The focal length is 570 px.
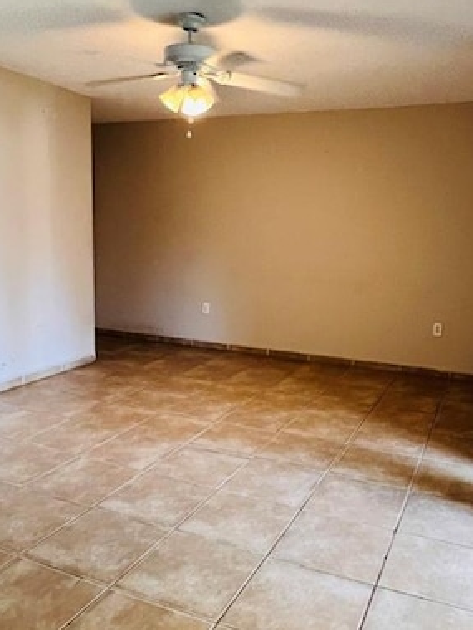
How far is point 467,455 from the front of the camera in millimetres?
3525

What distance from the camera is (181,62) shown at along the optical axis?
3174mm

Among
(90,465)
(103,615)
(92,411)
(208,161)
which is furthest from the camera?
(208,161)

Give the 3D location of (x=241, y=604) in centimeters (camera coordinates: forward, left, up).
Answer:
(207, -2, -109)

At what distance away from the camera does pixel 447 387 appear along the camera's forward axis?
16.6 feet

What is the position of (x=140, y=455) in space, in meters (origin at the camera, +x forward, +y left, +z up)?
(3.44, 0.59, -0.87)

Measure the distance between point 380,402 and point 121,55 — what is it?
322cm

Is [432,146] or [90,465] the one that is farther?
[432,146]

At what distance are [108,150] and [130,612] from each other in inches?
220

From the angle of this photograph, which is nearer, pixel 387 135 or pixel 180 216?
pixel 387 135

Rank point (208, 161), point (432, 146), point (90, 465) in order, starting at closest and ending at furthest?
point (90, 465)
point (432, 146)
point (208, 161)

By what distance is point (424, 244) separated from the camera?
5.25 meters

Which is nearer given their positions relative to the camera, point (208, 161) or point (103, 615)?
point (103, 615)

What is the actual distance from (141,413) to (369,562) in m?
2.29

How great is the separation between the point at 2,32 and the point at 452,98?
3.49m

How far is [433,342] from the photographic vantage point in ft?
17.4

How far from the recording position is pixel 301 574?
2261mm

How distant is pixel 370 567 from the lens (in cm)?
231

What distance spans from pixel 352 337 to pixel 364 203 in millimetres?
1299

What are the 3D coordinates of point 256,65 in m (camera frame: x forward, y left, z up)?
(3.98, -0.14, 1.69)

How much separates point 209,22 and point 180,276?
3.48 meters

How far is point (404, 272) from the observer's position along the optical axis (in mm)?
5352

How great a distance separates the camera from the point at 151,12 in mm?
3035
